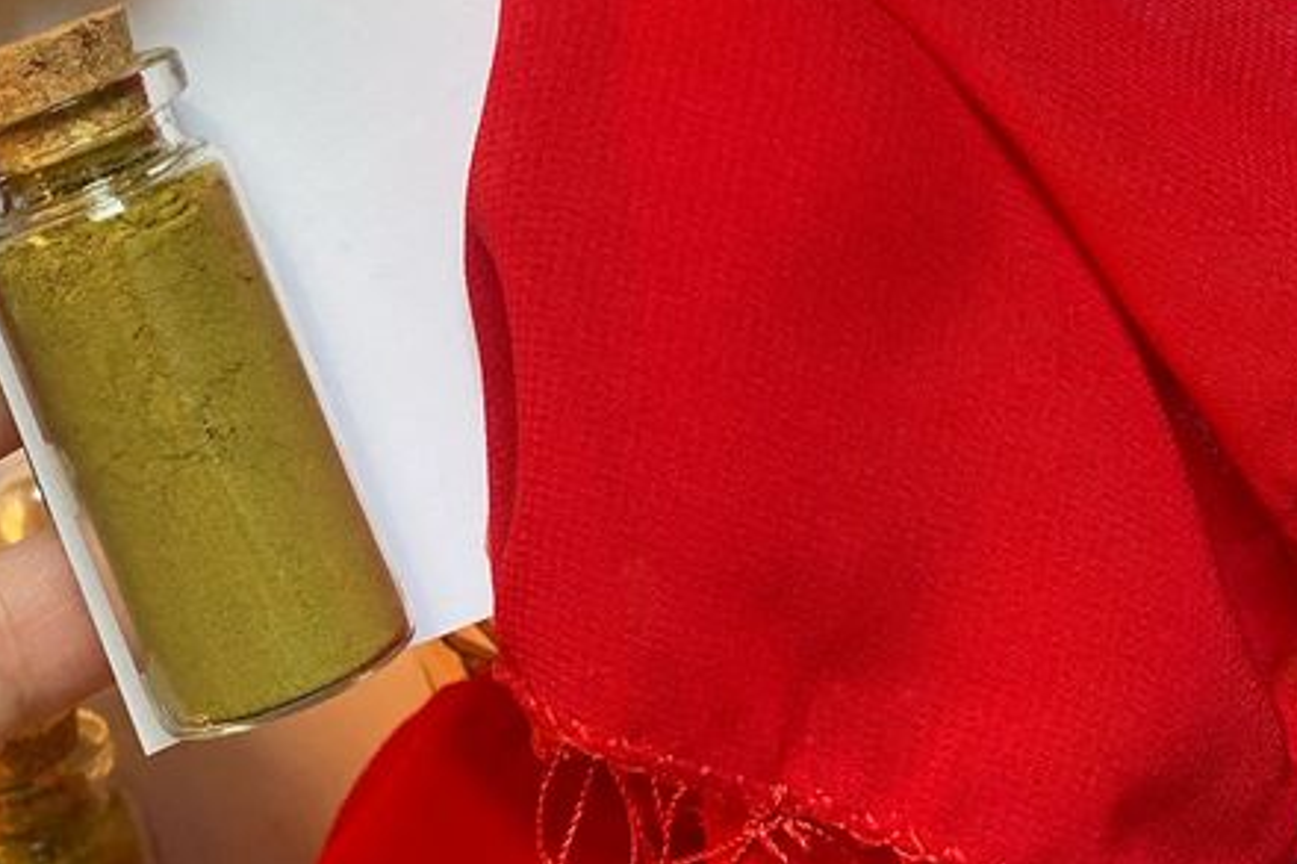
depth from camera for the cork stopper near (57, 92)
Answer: Approx. 11.1 inches
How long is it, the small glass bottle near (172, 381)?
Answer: Approx. 2.1 inches
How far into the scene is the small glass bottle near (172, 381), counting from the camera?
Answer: Approx. 11.2 inches
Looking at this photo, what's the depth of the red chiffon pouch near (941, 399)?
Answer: Approx. 10.7 inches
